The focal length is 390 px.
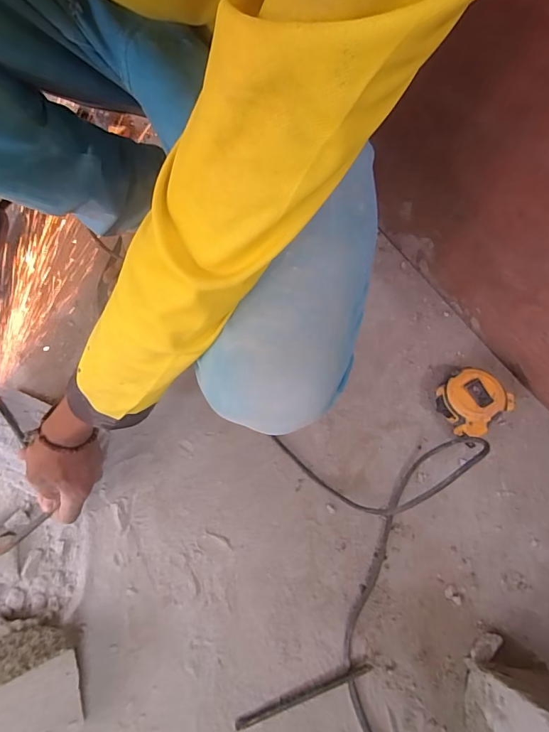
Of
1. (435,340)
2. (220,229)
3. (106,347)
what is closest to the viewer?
(220,229)

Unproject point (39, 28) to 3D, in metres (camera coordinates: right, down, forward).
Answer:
(-0.163, -0.234, 0.254)

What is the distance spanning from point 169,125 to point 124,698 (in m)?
0.57

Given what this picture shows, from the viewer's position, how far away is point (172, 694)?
438mm

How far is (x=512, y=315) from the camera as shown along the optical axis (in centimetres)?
51.8

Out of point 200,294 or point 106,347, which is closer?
point 200,294

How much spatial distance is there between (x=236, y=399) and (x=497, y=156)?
437 mm

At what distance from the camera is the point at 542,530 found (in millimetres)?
496

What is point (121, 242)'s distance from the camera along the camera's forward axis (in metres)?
0.56

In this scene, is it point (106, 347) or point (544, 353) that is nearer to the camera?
point (106, 347)

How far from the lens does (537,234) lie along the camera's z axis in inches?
17.79

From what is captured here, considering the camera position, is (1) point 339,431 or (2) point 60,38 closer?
(2) point 60,38

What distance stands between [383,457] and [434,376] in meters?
0.13

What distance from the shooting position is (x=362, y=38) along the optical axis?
135 millimetres

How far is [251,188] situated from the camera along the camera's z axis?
18.9cm

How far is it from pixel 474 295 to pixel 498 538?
1.011ft

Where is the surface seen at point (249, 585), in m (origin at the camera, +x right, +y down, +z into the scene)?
(-0.030, 0.252, 0.470)

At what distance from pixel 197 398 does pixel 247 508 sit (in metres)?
0.15

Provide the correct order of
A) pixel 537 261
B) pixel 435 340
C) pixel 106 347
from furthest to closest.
pixel 435 340 → pixel 537 261 → pixel 106 347

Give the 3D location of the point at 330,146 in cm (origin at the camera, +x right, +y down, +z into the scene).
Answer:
(2.5, -10.0, 17.5)

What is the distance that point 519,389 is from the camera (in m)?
0.55

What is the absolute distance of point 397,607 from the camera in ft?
1.53

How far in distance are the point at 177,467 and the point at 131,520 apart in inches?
3.19
